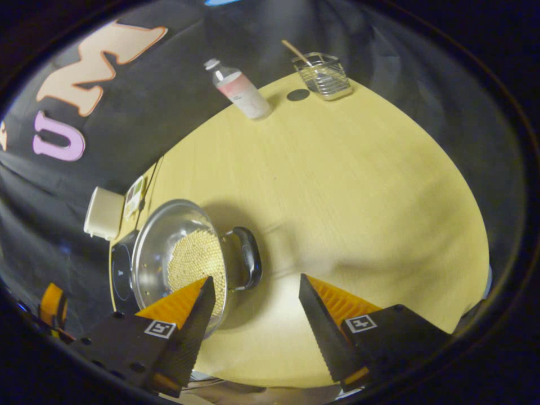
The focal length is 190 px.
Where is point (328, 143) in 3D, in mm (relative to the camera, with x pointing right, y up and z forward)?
(95, 106, 262)

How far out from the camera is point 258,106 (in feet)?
1.07

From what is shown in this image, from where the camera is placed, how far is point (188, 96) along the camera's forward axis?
1.229ft

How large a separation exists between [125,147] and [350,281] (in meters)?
0.73

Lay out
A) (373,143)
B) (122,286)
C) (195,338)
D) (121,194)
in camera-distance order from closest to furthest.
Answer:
(195,338) < (373,143) < (122,286) < (121,194)

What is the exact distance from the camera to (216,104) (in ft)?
1.43

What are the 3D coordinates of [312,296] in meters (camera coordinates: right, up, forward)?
(0.032, -0.075, 0.109)

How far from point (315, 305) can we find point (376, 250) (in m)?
0.12

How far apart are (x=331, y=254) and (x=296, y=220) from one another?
7.2 centimetres

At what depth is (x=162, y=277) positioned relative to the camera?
0.957ft

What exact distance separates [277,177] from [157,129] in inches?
17.86

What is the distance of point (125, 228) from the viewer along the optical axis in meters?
0.55

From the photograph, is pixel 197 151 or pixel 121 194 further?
pixel 121 194

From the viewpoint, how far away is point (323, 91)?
0.874ft

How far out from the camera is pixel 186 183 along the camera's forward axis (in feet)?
1.35

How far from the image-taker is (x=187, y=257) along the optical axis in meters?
0.29

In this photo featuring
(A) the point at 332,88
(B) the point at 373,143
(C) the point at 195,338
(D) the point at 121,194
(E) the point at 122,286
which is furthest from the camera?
(D) the point at 121,194

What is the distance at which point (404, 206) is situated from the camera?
0.585ft

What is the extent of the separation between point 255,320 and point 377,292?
0.17 metres

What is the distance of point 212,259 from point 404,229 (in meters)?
0.28

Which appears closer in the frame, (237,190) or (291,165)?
(291,165)

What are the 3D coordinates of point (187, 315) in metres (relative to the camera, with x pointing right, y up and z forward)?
(-0.046, -0.074, 0.076)

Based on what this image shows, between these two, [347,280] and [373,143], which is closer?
[347,280]
